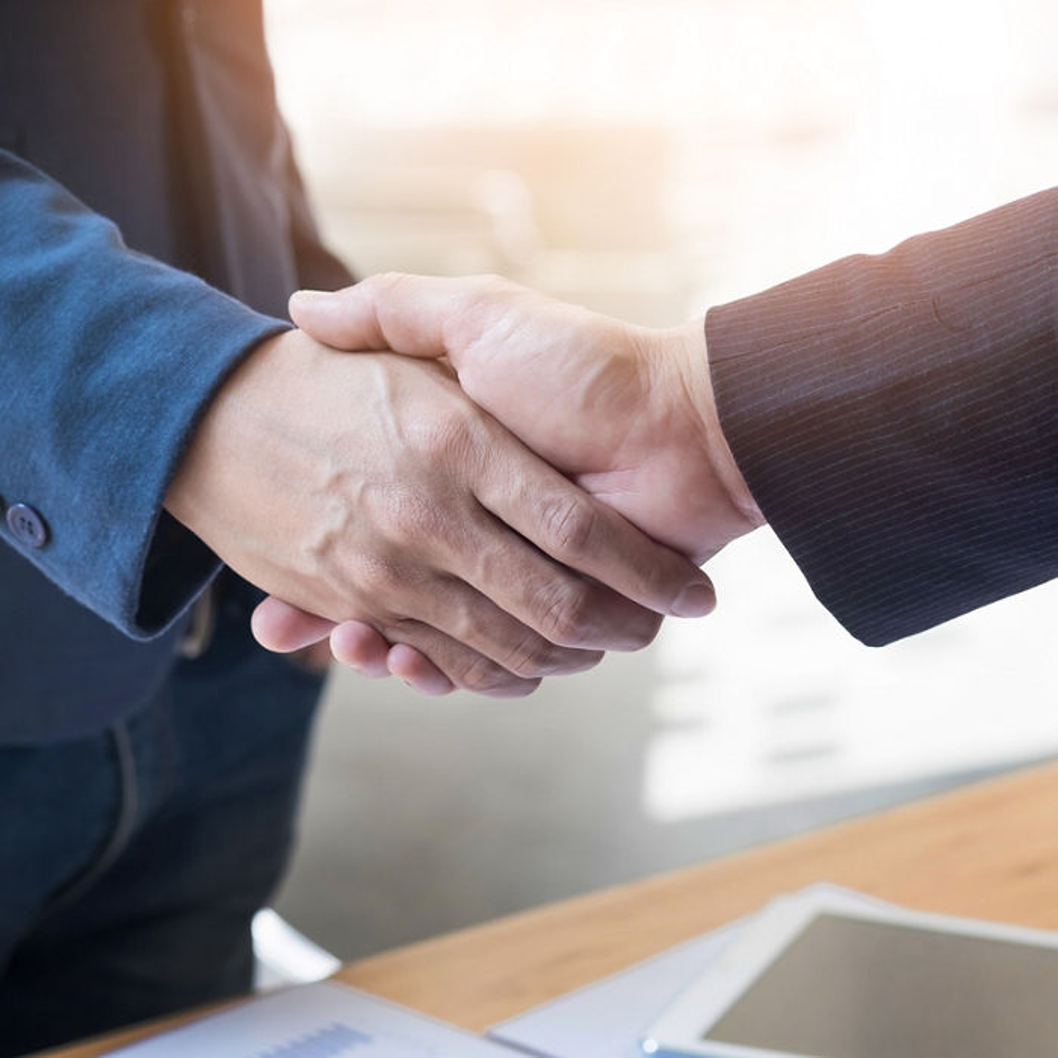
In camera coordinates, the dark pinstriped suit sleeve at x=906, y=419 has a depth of 75.1 cm.
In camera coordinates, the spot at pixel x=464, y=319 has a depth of 80.8 cm.
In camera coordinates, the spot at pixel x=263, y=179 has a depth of 104.5 cm.
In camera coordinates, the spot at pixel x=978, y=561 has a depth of 78.1 cm.
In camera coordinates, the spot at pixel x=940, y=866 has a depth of 93.1 cm.
